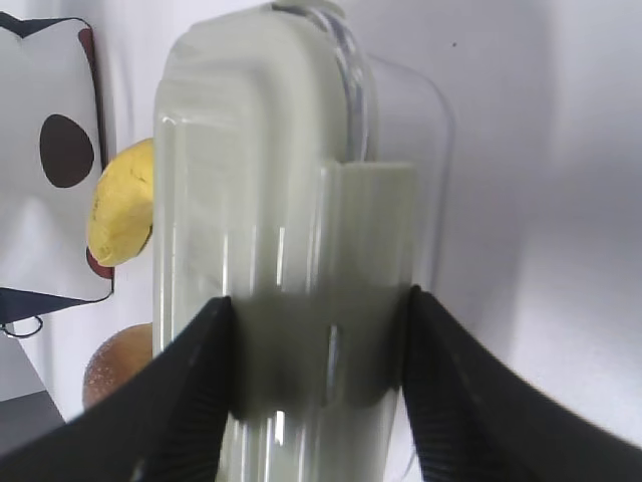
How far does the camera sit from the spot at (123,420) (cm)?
Around 6.9 cm.
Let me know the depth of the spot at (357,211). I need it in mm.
It's 92 mm away.
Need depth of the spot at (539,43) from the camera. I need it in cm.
I'd estimate 12.6 cm.
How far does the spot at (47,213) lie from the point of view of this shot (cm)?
35.6 cm from the camera.
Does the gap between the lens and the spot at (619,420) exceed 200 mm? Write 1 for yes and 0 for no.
0
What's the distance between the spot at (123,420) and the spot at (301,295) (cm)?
I'd say 3.9 cm.
